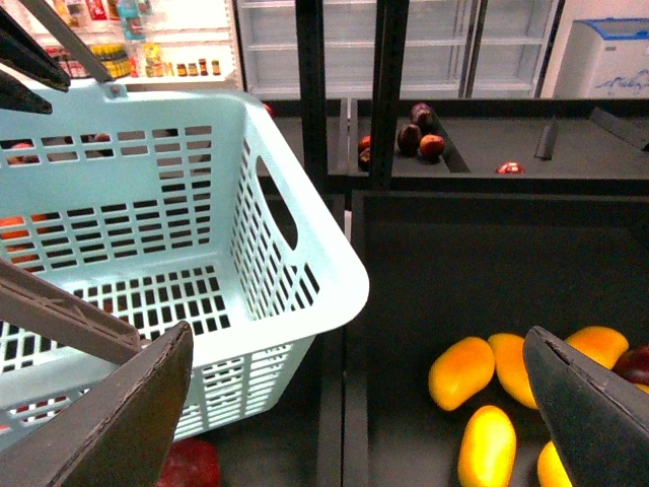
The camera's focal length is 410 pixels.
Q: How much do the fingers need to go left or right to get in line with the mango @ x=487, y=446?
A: 16.8 centimeters right
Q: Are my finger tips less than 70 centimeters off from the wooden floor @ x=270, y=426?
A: no wooden floor visible
